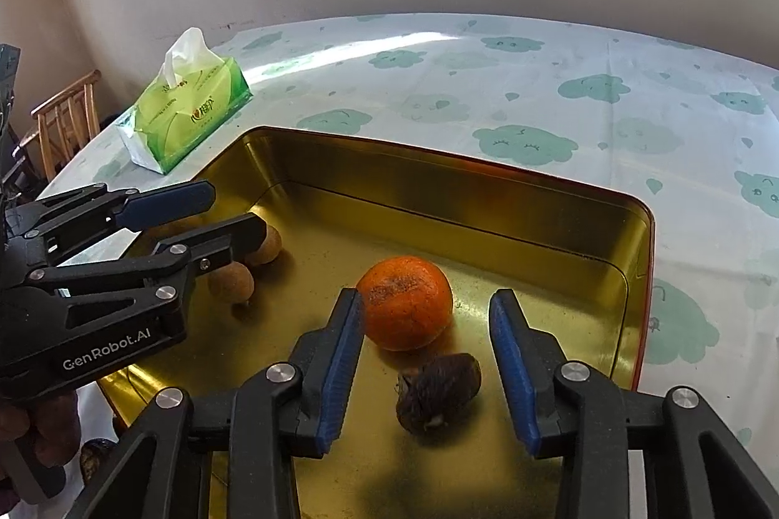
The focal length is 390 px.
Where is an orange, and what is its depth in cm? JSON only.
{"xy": [405, 294], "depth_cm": 14.8}
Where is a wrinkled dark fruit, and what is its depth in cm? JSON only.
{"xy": [433, 392], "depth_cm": 11.9}
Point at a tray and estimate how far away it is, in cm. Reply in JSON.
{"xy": [457, 508], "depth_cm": 11.1}
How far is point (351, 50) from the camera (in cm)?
43.1
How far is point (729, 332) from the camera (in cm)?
13.5
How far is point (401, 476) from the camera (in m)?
0.123
